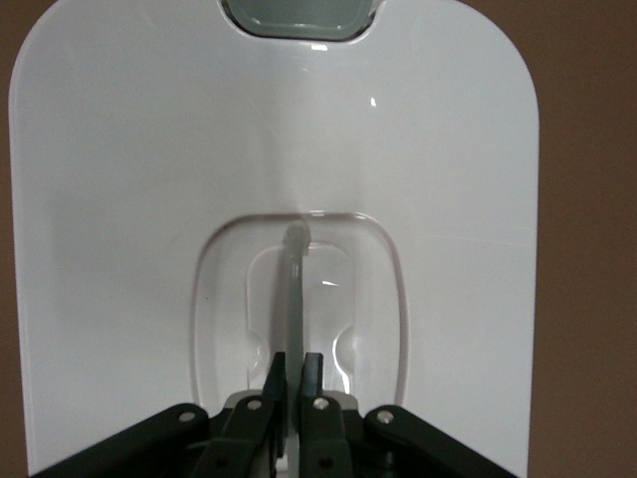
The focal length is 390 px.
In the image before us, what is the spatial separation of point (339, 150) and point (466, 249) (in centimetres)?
7.3

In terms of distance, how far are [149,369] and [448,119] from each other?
0.562 ft

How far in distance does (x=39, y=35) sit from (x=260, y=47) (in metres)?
0.087

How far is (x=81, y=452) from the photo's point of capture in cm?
9.7

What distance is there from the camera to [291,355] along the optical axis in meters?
0.146

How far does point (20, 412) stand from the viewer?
177mm

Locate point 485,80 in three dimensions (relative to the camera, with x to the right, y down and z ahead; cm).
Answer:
(7.4, -7.4, 17.3)

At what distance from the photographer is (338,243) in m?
0.173

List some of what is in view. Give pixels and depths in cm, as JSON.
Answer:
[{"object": "thin handle", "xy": [294, 298], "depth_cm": 15.9}]

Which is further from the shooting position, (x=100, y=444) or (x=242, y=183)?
(x=242, y=183)

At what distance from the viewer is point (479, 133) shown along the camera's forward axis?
17.3 cm

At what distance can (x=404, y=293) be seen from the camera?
0.177m

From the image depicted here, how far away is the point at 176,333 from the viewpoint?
0.167 m

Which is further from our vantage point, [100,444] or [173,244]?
[173,244]

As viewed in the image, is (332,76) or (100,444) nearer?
(100,444)

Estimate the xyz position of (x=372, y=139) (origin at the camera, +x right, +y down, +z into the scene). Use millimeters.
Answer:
(22, -45, 169)

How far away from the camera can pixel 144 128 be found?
0.157m

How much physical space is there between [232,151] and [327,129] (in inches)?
1.64
